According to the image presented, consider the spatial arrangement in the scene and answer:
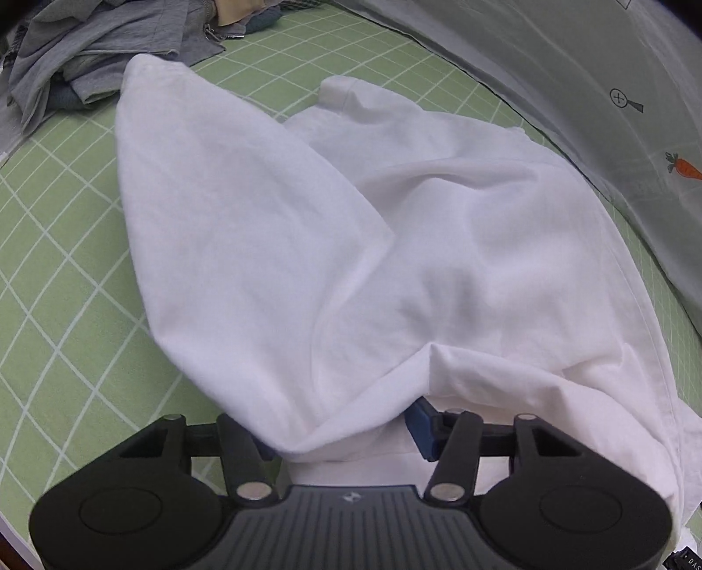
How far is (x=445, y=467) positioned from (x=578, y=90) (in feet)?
1.581

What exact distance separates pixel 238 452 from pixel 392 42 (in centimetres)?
46.9

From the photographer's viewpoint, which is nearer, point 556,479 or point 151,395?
point 556,479

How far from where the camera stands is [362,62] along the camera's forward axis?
0.277 meters

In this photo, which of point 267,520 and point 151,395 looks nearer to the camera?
point 267,520

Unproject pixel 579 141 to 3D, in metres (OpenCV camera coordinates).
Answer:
(0.326, -0.253, 0.330)

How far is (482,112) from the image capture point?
30.6 centimetres

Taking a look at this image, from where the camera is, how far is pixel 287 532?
49mm

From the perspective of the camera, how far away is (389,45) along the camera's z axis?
30.8 centimetres

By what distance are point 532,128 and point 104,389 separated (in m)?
0.517

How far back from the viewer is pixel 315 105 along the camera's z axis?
0.230 metres

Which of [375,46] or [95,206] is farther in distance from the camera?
[375,46]

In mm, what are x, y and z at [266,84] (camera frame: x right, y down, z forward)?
(-75, -208, 230)

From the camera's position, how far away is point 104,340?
0.145m

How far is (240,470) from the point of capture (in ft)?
0.221

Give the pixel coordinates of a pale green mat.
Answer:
(52, 246)

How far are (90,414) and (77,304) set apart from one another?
0.065 m

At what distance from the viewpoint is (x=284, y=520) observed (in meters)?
0.052
